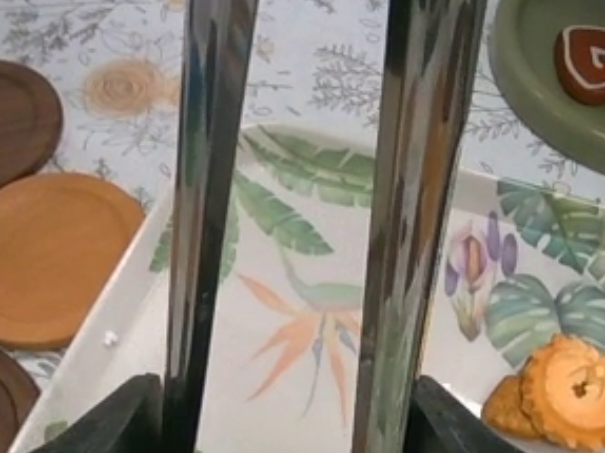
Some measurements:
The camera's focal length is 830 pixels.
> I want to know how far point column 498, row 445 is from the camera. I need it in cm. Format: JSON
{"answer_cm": 10.6}
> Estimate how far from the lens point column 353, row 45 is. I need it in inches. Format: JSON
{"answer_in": 17.1}
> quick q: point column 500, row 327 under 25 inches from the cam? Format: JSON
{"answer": true}
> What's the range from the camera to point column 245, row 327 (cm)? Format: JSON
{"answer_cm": 33.5}
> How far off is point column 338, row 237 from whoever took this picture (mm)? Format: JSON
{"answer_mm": 360}
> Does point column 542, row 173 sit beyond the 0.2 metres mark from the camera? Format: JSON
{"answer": true}
